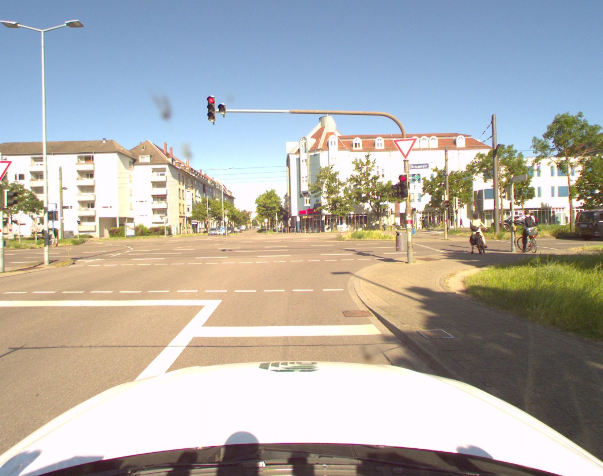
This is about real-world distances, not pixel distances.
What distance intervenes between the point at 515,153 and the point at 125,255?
3406 centimetres

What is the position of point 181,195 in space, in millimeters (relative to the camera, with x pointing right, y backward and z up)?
(-26690, -76758, 9211)

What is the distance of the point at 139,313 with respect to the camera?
20.5 ft

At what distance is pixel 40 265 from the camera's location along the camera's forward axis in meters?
14.3

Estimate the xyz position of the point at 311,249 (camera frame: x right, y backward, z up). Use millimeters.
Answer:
(493, -20093, -631)

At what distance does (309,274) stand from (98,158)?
204ft

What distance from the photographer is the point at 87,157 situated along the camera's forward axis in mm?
60752

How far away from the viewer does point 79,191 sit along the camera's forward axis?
2385 inches

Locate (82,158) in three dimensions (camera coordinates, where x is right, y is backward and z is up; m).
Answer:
(-39.25, -60.81, 13.95)

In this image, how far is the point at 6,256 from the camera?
838 inches

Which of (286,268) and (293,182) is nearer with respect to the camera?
(286,268)

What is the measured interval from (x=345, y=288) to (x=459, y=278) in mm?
3115

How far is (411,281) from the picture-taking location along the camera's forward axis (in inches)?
359

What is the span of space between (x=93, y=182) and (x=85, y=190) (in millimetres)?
3038

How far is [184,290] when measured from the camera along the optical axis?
27.9 feet

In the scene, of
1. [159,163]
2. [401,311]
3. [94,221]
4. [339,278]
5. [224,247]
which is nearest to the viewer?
[401,311]

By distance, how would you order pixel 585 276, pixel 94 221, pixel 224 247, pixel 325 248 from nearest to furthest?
1. pixel 585 276
2. pixel 325 248
3. pixel 224 247
4. pixel 94 221

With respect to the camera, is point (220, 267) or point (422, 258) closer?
point (220, 267)

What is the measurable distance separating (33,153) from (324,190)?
168ft

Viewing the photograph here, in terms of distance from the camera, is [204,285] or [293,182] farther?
[293,182]

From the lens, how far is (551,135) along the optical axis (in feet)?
83.6

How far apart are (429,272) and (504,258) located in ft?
14.6

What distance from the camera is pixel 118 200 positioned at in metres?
60.5
